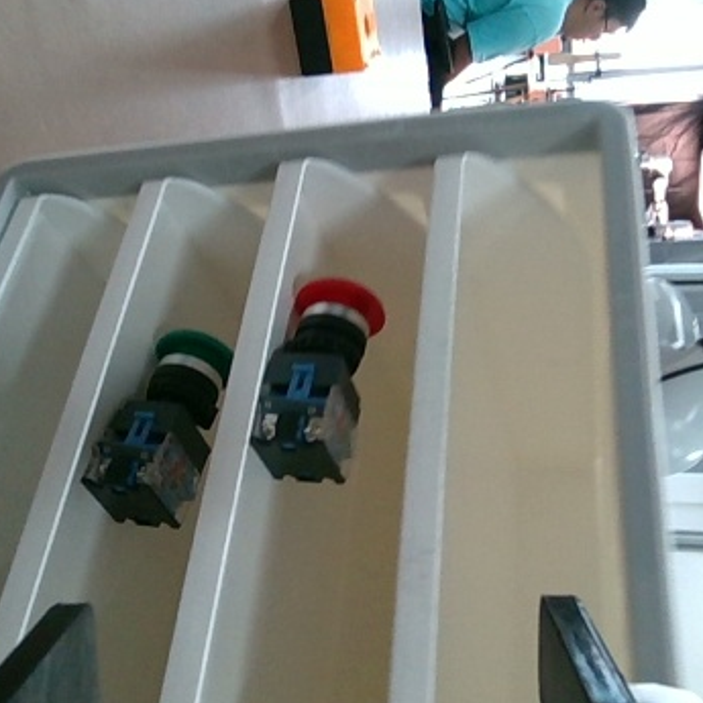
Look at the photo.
Prompt: depth from camera for the red-capped button located at 325,359
Response: 11.6 inches

